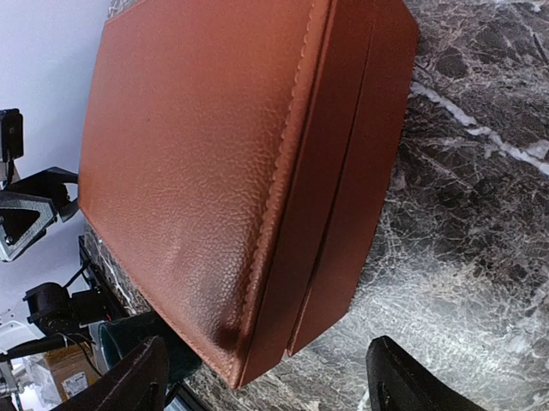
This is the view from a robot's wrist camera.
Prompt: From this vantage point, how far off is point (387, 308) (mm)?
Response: 149

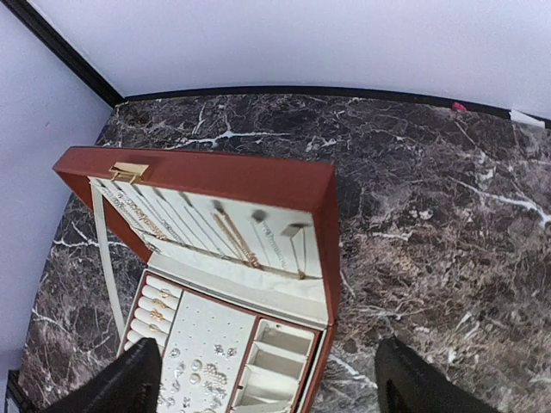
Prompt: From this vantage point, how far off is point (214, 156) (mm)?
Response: 155

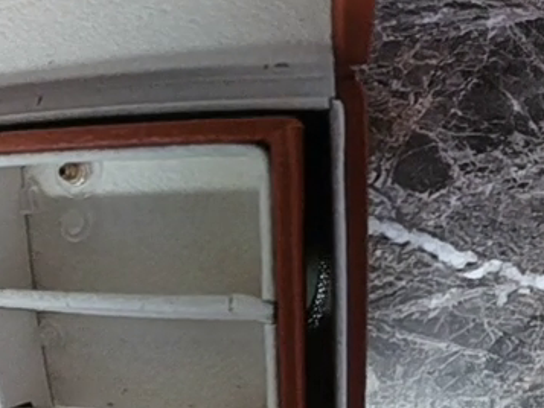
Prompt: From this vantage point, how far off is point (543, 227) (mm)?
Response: 141

